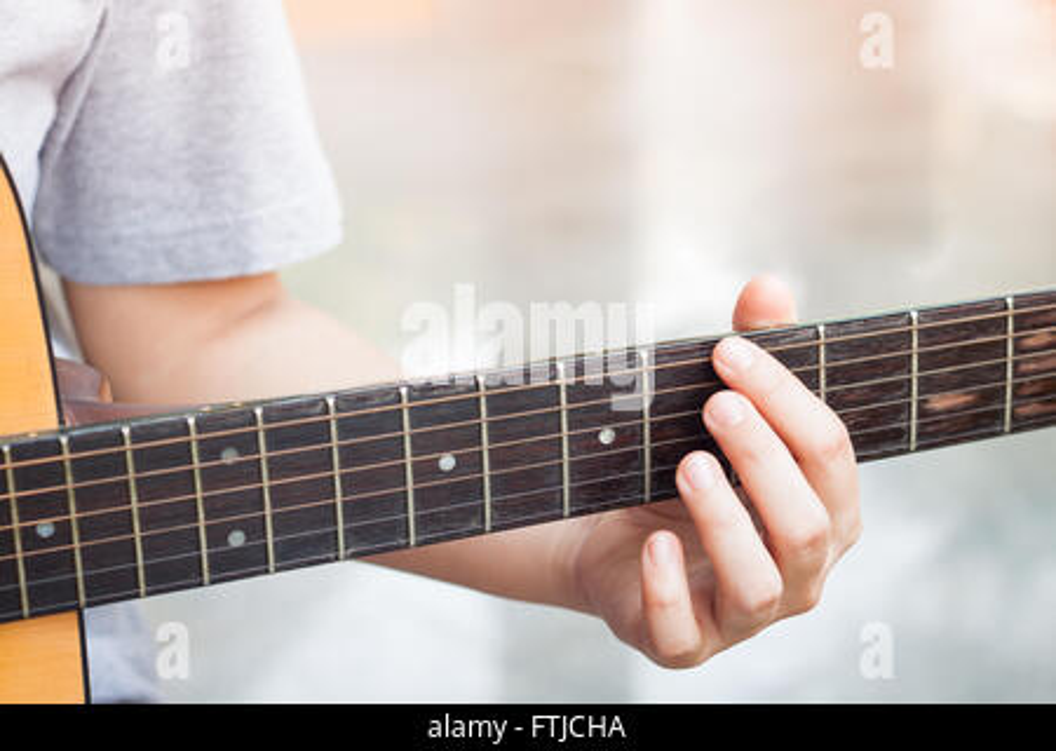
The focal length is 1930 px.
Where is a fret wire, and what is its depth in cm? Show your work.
Location: (134, 508)
Endpoints: (125, 425), (144, 594)
Span in the image = sqrt((144 - 125)^2 + (594 - 425)^2) = 170 px
Actual span: about 5.3 cm
Depth = focal length * actual span / span in the image = 1930 * 5.3 / 170 = 60.2 cm
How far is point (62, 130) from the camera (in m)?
0.722
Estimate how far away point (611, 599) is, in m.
0.695
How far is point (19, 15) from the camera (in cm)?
68.2
